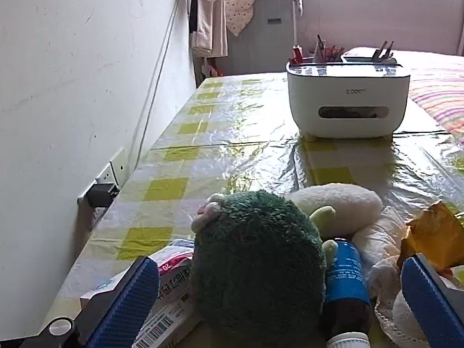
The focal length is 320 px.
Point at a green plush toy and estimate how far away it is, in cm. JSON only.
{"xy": [261, 257], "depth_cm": 18.7}
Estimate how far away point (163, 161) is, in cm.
49.9
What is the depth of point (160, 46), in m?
1.11
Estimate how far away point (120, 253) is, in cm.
31.1
